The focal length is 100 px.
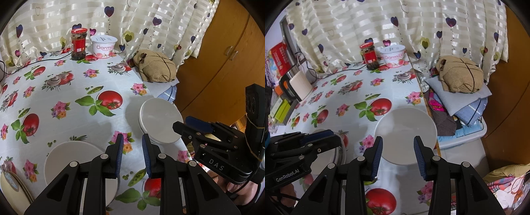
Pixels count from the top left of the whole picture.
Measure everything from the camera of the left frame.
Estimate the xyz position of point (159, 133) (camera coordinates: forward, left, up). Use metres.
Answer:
(0.248, -0.070, -0.057)

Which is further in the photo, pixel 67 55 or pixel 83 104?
pixel 67 55

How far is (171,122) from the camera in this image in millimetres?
243

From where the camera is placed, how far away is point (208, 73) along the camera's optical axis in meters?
0.603

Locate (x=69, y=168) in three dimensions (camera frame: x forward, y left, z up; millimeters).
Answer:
(59, 47, -44)

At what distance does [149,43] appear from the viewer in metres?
0.604

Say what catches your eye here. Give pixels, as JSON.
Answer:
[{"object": "cream plate", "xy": [11, 187]}, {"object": "white bowl", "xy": [73, 158]}]

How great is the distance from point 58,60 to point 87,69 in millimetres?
172

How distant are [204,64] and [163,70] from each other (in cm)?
43.8

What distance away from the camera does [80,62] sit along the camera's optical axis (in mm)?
341

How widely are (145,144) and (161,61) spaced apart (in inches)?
23.78

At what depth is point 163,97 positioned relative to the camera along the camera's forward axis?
65.0 centimetres

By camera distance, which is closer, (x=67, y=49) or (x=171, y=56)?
(x=67, y=49)

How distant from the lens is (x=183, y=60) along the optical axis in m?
0.713

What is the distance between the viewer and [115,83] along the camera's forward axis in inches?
12.42

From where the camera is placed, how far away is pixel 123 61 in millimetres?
393

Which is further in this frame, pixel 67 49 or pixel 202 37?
pixel 202 37

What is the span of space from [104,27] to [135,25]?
172mm
